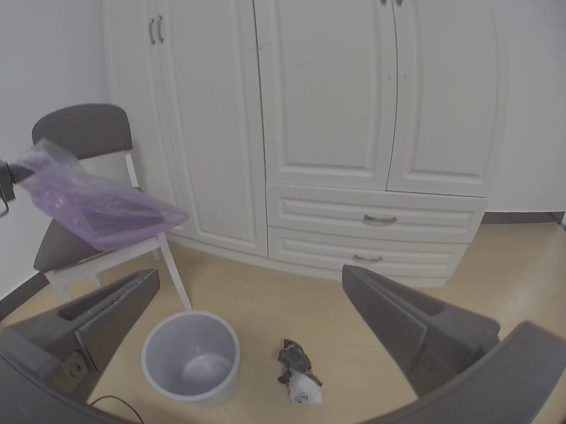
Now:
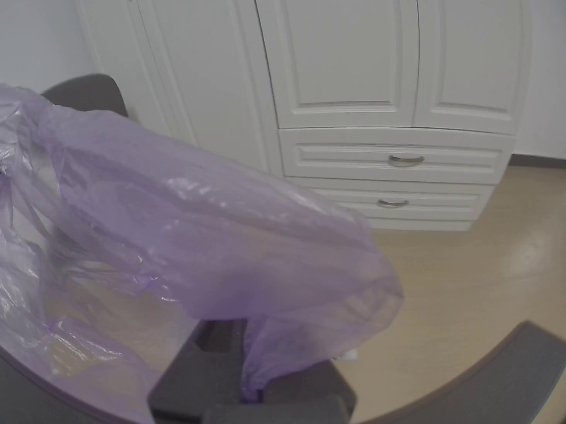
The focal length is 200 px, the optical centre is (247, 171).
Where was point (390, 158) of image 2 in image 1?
[365, 217]
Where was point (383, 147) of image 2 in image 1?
[358, 207]
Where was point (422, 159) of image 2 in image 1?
[395, 219]
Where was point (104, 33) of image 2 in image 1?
[124, 69]
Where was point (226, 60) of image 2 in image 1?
[228, 117]
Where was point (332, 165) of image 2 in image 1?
[311, 220]
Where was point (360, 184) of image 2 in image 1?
[337, 239]
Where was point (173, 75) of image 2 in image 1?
[179, 120]
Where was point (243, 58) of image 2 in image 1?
[242, 117]
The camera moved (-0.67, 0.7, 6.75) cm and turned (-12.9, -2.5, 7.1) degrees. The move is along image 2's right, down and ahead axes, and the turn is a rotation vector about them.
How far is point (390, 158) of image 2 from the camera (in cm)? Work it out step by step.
Same point in image 1: (365, 217)
Lens distortion: too large to triangulate
Estimated depth ≈ 52.3 cm
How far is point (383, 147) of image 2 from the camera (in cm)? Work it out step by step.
Same point in image 1: (358, 207)
Lens distortion: too large to triangulate
Estimated depth ≈ 52.0 cm
